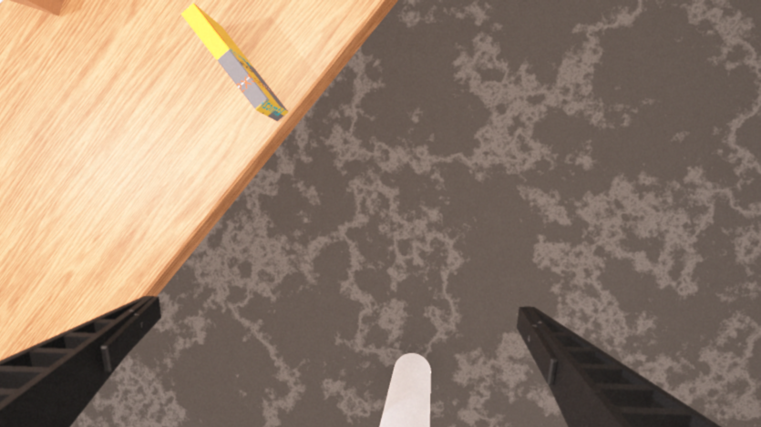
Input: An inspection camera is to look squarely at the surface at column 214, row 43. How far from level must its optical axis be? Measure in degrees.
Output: 90 deg.
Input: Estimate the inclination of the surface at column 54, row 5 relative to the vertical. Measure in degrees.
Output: 0 deg.
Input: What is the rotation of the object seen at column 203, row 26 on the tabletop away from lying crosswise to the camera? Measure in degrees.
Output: 52 deg.
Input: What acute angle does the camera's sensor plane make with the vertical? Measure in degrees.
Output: 83 deg.
